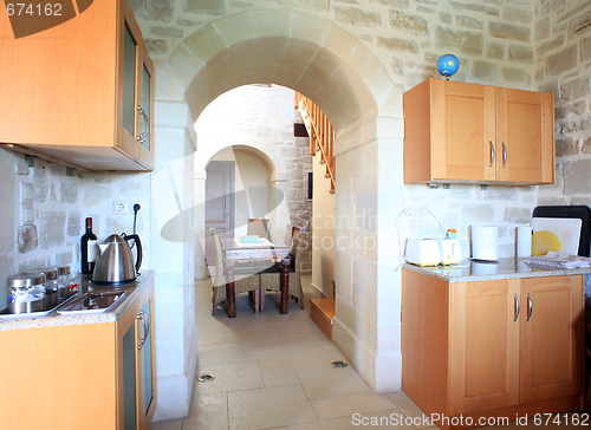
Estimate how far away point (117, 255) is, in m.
1.734
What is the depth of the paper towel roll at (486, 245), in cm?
256.4
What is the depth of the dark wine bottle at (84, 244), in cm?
200.0
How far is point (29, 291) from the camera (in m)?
1.250
